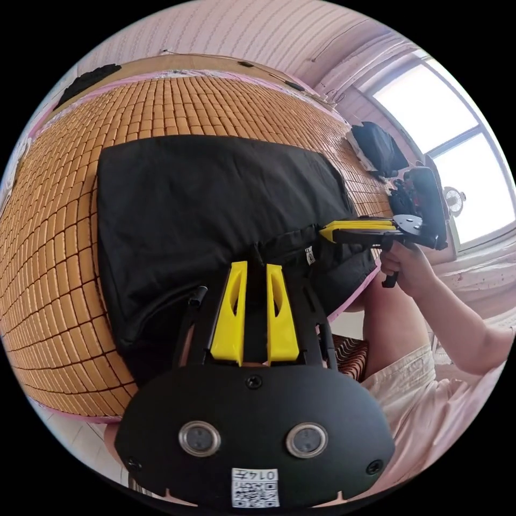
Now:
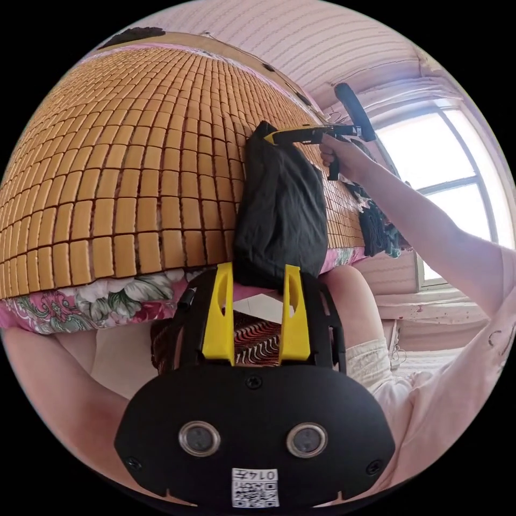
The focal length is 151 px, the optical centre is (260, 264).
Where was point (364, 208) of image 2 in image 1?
[392, 190]
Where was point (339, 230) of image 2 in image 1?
hidden
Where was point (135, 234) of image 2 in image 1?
hidden
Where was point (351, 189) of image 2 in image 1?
[376, 176]
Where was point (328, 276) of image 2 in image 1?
[376, 288]
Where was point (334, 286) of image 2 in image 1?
[383, 298]
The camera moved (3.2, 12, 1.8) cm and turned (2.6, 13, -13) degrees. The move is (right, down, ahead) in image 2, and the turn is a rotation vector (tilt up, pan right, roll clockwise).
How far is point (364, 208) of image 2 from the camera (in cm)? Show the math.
Same point in image 1: (392, 190)
Lens distortion: too large to triangulate
Depth ≈ 73.6 cm
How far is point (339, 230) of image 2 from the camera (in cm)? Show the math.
Same point in image 1: hidden, so can't triangulate
Depth ≈ 45.6 cm
